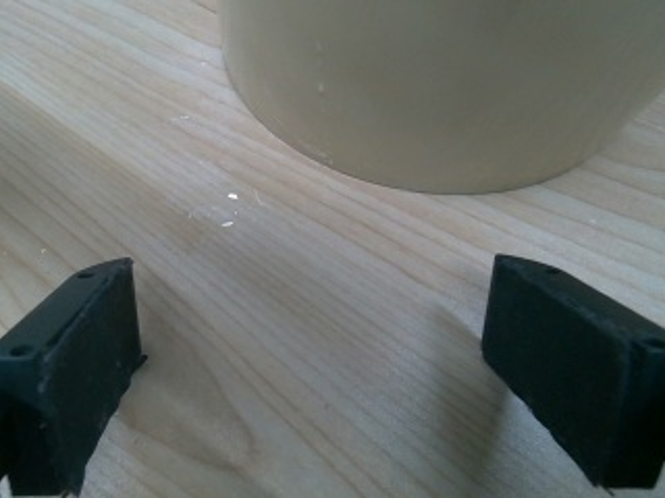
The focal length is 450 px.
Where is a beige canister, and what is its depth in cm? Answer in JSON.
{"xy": [443, 96], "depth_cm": 9.4}
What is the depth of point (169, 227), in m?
0.12
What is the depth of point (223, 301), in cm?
10.7
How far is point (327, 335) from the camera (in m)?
0.10
